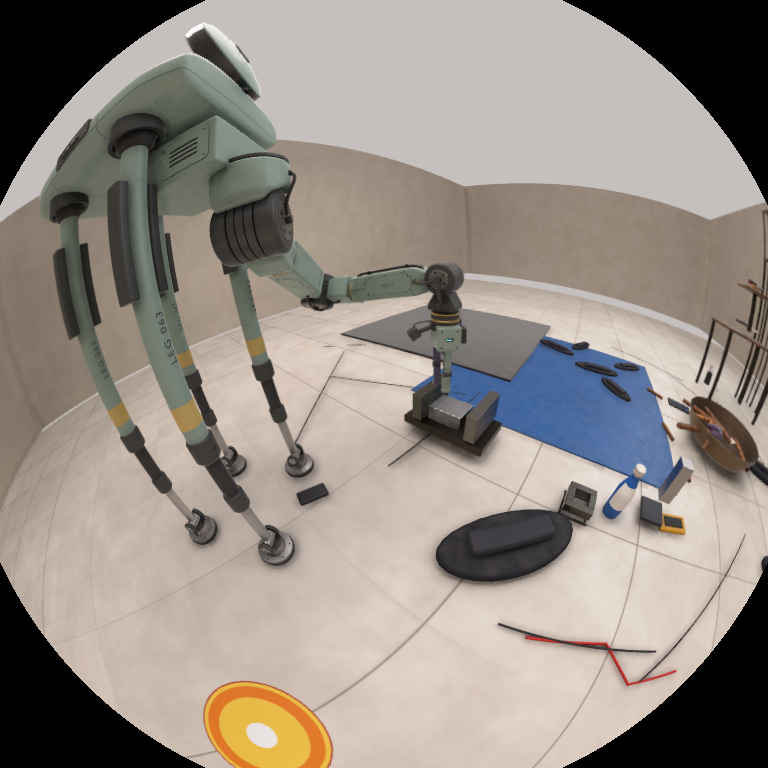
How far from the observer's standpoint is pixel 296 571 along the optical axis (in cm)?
45.6

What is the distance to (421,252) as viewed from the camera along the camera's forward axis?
4735 mm

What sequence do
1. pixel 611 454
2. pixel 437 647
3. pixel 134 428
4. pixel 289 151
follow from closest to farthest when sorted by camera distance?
pixel 437 647 < pixel 134 428 < pixel 611 454 < pixel 289 151

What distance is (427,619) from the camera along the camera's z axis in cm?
35.0

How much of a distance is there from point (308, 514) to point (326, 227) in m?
3.676

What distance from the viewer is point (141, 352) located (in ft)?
6.226

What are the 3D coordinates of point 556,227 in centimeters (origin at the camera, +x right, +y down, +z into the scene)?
(394.4, -357.8, 411.9)

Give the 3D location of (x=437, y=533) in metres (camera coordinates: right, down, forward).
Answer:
(0.129, 0.362, 0.536)

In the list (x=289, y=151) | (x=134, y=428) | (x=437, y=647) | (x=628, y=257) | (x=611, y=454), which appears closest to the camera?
(x=437, y=647)

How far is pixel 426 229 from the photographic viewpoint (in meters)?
4.627

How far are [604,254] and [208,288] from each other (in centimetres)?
718.2

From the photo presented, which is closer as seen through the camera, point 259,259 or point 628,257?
point 259,259

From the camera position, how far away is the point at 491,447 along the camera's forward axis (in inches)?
30.46

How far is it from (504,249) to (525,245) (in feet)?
1.904

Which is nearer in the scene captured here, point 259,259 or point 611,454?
point 259,259

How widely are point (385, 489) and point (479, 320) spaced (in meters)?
1.758

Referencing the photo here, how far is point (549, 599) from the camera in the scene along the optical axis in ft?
1.057

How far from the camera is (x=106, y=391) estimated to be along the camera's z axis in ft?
0.915

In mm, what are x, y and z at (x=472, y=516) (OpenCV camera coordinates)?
(225, 338, 564)

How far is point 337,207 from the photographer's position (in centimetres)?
311.6

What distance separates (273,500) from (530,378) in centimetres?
121.1

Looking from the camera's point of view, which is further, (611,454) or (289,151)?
(289,151)

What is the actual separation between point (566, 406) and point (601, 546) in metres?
0.644
